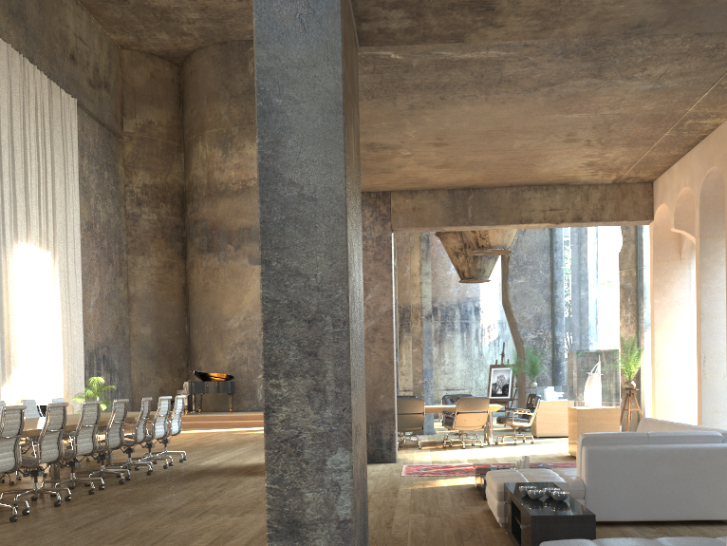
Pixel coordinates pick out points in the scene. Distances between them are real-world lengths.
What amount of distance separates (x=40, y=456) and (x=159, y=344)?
61.6 ft

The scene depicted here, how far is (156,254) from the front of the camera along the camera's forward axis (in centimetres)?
2682

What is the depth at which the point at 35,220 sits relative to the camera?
1984 centimetres

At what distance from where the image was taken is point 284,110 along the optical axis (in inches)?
171

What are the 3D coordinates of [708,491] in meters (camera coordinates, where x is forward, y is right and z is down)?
(6.17, 2.64, 1.66)

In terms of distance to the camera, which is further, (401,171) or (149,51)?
(149,51)

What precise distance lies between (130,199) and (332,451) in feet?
78.1

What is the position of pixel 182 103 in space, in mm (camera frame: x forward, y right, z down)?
(28415, -5865, -5421)

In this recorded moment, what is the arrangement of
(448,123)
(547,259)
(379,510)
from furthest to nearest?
1. (547,259)
2. (448,123)
3. (379,510)

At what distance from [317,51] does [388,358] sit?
307 inches

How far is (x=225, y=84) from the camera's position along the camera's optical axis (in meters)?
26.7

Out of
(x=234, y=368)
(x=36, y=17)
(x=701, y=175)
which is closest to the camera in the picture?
(x=701, y=175)

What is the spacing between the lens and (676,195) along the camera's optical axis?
1082 centimetres

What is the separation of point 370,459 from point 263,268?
7872 millimetres

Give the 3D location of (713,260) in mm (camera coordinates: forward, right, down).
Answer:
(9831, 4088, -140)

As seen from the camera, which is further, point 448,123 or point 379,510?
point 448,123

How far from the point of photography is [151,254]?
1052 inches

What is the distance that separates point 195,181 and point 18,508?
1982 cm

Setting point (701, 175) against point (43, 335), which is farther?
point (43, 335)

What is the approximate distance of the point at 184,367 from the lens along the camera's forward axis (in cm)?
2715

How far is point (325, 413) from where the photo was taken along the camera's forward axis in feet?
13.6

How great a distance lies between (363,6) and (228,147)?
2194cm

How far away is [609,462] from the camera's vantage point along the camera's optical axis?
20.5 feet
